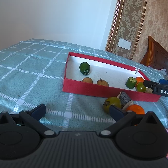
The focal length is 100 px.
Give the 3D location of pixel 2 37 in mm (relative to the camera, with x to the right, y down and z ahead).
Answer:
(-742, -428, 566)

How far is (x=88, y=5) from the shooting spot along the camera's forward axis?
0.644 m

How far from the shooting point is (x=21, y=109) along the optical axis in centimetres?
13.0

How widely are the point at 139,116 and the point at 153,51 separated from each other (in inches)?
51.22

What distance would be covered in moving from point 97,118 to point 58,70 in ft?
0.565

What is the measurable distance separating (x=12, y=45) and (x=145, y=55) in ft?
4.530

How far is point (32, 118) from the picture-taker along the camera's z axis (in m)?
0.076

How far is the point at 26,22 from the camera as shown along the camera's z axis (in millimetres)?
587

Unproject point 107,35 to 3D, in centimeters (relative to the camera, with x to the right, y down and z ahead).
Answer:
(22.6, -45.1, 80.3)

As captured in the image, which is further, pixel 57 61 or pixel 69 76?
pixel 57 61

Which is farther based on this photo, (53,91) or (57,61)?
(57,61)

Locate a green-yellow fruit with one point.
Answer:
(111,103)

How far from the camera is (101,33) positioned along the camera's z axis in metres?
0.835

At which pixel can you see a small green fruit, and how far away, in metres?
[141, 86], 0.263 metres

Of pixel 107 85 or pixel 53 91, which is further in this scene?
pixel 107 85

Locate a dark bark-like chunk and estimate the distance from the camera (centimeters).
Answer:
[125,96], 18.3 centimeters

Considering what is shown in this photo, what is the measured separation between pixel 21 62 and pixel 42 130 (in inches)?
10.98

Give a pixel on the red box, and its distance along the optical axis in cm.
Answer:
(93, 89), 19.3 cm

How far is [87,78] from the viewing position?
0.218 metres

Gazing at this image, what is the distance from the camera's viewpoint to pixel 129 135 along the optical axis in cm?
5.4

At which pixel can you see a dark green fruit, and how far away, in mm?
(84, 67), 262 mm

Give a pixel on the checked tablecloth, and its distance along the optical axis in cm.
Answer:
(28,77), 20.5 cm

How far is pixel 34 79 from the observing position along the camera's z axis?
0.206 metres
